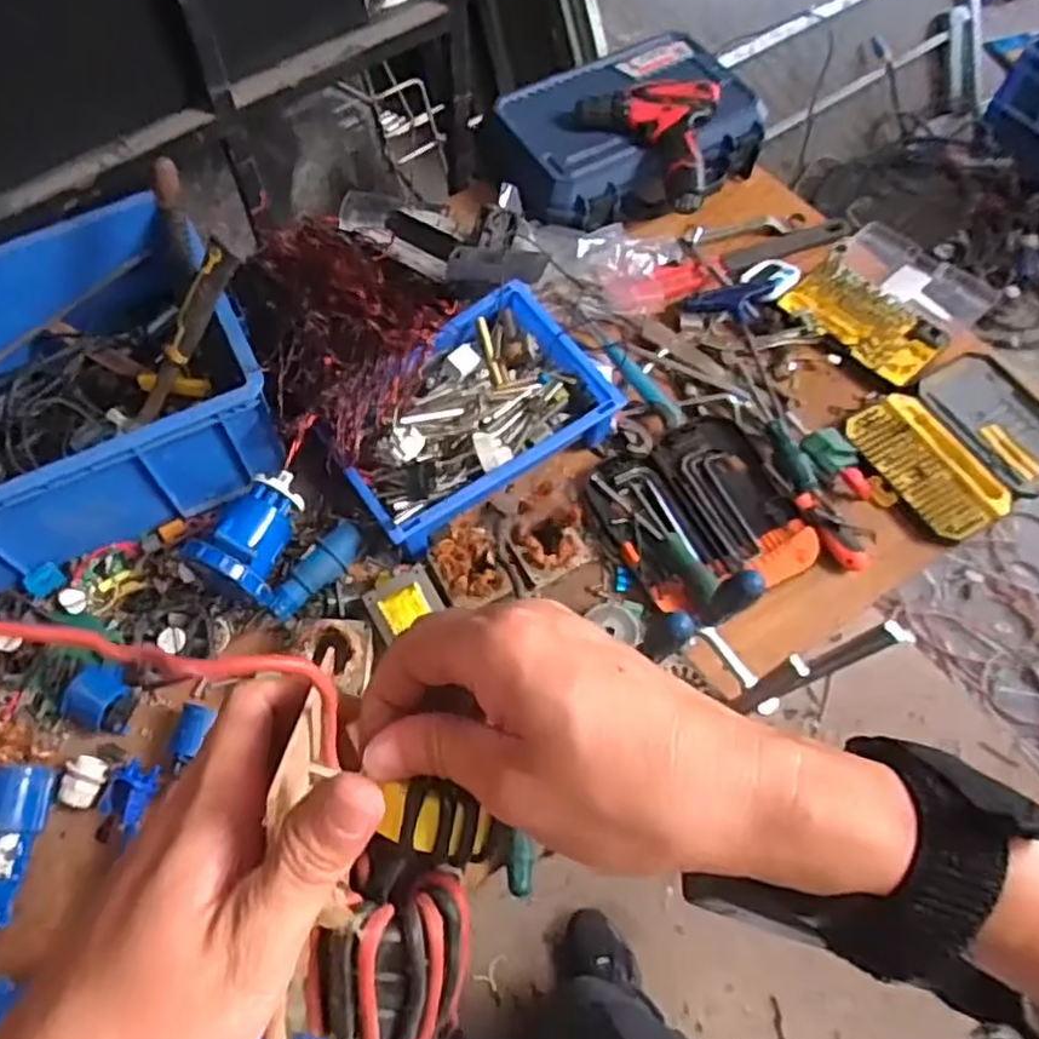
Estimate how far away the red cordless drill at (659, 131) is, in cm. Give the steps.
Edges: (574, 110), (716, 110)
Actual size ≈ 18.9 cm
Size in the image = 716 - 574 = 142 px
Focal length ≈ 770 px
Distance from the camera = focal length * actual size / size in the image = 770 * 18.9 / 142 = 102.5 cm
